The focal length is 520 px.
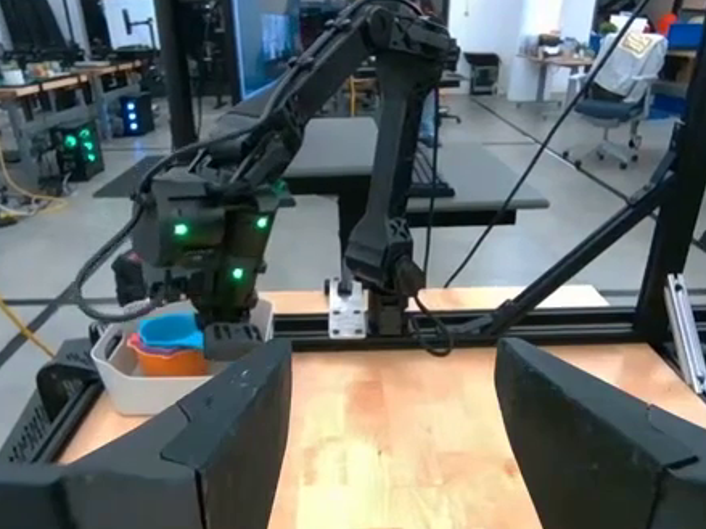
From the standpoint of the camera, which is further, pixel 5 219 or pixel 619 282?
pixel 5 219

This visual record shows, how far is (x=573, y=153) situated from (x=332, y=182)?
4443 mm

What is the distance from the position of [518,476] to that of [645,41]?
4.758 m

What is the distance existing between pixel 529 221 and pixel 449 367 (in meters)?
3.042

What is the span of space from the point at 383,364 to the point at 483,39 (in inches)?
230.47

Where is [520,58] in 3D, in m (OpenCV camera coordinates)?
(1.826, -2.245, 5.752)

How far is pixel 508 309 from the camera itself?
2.276 ft

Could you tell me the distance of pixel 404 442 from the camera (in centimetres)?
54.7

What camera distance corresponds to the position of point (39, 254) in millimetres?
3121

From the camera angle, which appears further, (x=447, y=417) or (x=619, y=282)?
(x=619, y=282)

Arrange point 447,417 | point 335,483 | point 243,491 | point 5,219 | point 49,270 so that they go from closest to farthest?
point 243,491, point 335,483, point 447,417, point 49,270, point 5,219

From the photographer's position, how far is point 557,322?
739 mm

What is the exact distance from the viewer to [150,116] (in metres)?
5.660

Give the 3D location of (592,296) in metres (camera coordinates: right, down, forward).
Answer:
(0.380, 0.051, 0.828)

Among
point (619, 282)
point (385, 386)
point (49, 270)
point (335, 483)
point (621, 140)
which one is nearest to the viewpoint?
point (335, 483)

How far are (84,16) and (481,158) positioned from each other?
5267 mm

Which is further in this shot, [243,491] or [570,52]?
[570,52]

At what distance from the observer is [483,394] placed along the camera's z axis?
61.9cm

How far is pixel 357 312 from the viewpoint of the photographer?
74.9 centimetres

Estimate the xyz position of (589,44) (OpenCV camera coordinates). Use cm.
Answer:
(250.8, -233.5, 558.6)

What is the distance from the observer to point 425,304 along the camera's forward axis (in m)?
0.813

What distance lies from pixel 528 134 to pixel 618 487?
5.342 meters

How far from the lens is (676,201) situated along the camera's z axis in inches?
24.87
